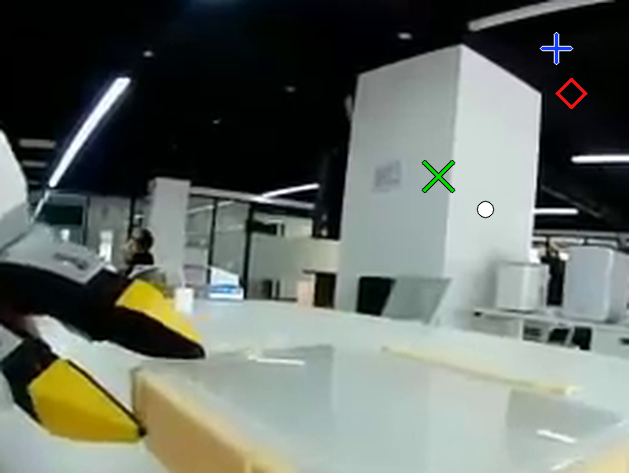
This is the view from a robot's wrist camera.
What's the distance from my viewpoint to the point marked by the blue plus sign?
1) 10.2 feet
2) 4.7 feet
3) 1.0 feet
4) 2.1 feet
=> 1)
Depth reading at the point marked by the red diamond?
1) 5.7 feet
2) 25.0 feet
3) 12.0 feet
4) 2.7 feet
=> 3)
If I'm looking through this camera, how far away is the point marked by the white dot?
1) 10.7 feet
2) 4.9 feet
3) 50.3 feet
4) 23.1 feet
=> 1)
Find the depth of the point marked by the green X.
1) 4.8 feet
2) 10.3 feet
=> 2)
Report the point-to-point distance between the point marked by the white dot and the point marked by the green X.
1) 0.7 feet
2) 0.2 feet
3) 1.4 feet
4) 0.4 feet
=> 3)
